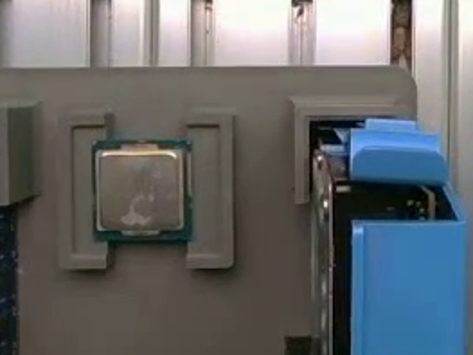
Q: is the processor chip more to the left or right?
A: Left
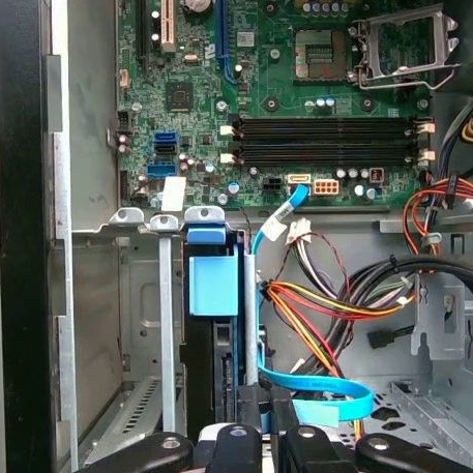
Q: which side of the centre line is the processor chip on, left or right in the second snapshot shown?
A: Right
